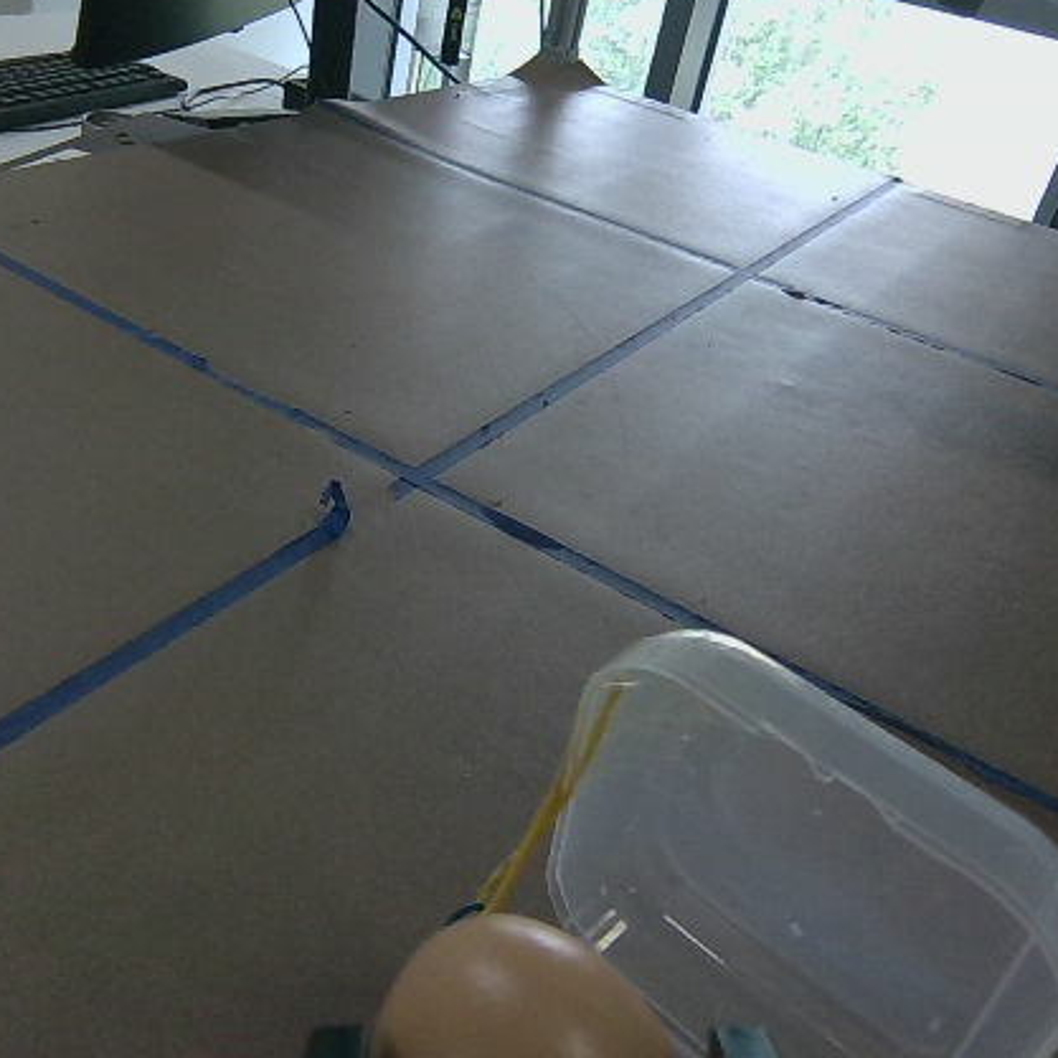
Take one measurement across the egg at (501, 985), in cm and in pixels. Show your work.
Actual size ≈ 3.5 cm
Edge pixels: (391, 985), (633, 985)
Size in the image = 633 − 391 = 242 px
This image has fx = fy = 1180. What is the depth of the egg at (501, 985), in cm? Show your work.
Depth = focal length × actual size / size in the image = 1180 × 3.5 / 242 = 17.1 cm
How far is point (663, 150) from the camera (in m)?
1.082
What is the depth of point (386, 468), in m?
0.533
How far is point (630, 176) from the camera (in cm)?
100.1
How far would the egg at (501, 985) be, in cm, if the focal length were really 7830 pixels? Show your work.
Depth = focal length × actual size / size in the image = 7830 × 3.5 / 242 = 113.2 cm
